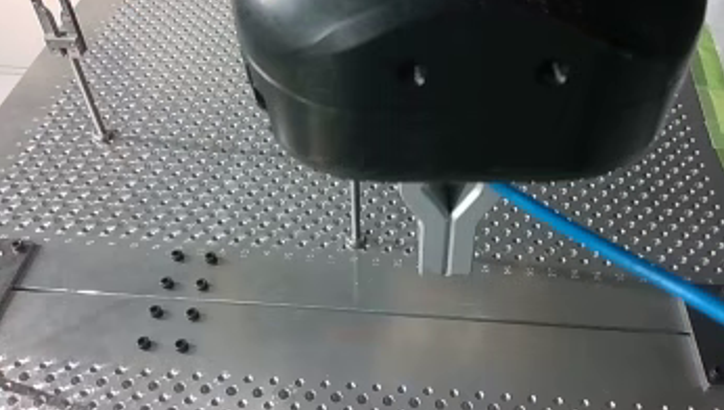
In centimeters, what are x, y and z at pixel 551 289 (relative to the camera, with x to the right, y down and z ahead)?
(16.7, 7.5, 55.0)

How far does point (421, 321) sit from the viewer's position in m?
0.533

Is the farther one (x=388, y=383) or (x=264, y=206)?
(x=264, y=206)

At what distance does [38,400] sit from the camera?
1.612 feet

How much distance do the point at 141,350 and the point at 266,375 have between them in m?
0.104

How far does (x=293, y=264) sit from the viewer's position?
0.578m

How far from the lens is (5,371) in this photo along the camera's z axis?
508 millimetres

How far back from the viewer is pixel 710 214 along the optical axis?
61.0 cm

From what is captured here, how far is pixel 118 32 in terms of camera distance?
0.838 metres

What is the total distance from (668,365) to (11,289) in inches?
21.76

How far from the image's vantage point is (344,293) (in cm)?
55.4

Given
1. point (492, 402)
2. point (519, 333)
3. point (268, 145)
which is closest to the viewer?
point (492, 402)

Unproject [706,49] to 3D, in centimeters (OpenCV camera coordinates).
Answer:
(44.9, -20.3, 81.6)

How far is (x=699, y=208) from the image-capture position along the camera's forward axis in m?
0.615

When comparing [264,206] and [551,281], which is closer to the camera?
[551,281]

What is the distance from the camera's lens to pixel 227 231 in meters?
0.605

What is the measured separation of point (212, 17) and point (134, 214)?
0.350m

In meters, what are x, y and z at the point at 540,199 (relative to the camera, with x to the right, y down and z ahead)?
(0.179, -0.005, 0.627)

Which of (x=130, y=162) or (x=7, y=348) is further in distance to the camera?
(x=130, y=162)

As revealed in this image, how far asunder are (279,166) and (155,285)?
0.582ft

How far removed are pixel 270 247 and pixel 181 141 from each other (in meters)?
0.183

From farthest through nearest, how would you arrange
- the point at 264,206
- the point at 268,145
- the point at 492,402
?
the point at 268,145
the point at 264,206
the point at 492,402

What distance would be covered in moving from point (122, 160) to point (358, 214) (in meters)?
0.269
